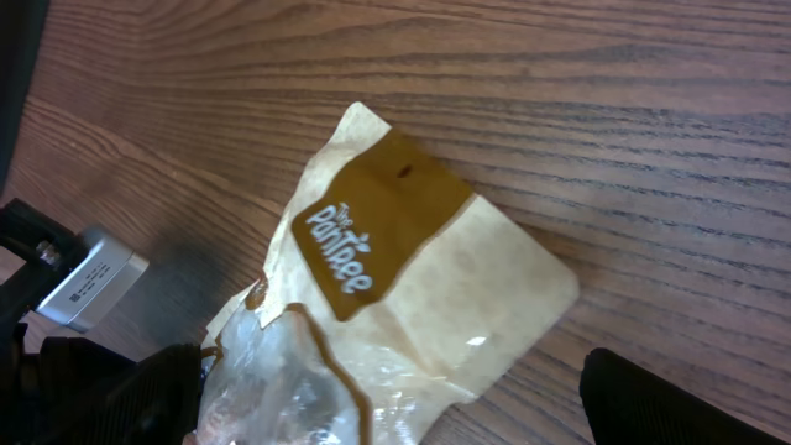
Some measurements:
* **the packet along-axis offset from the jaw tips:** 2.4 in
* **sideways move to the packet:** right: 0.4 in
